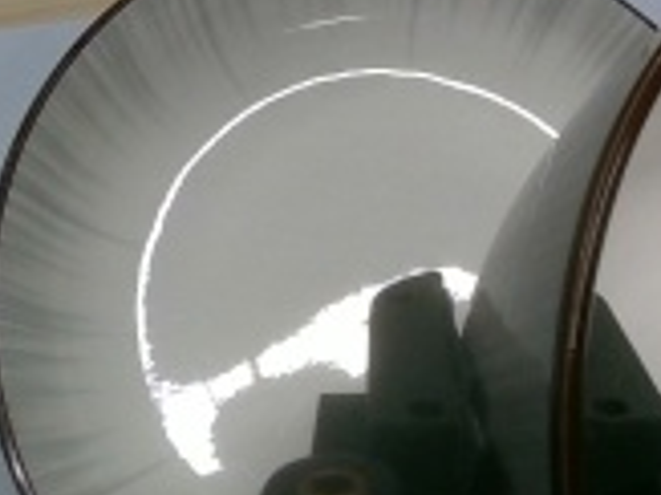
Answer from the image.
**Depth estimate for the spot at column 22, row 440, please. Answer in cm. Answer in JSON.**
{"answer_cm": 15.0}

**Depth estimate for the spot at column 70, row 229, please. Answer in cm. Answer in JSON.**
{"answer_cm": 17.7}

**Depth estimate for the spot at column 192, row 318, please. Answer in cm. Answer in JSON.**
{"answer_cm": 18.9}

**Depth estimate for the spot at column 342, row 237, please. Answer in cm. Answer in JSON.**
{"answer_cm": 20.4}

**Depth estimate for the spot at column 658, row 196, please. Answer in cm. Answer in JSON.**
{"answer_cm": 11.2}

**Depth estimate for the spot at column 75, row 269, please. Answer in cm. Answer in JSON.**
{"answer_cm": 17.7}

